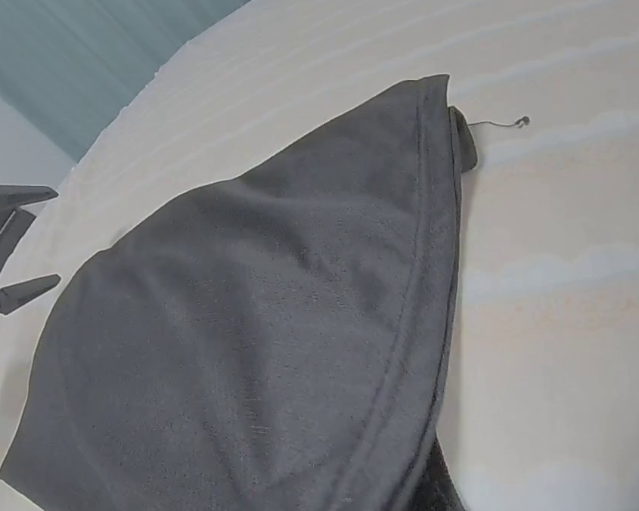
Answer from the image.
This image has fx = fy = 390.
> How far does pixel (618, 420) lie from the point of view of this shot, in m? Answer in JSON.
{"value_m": 0.093}
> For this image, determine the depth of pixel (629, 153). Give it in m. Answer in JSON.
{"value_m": 0.147}
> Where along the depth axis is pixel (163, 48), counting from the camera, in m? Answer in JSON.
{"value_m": 1.657}
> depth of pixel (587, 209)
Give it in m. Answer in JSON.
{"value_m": 0.142}
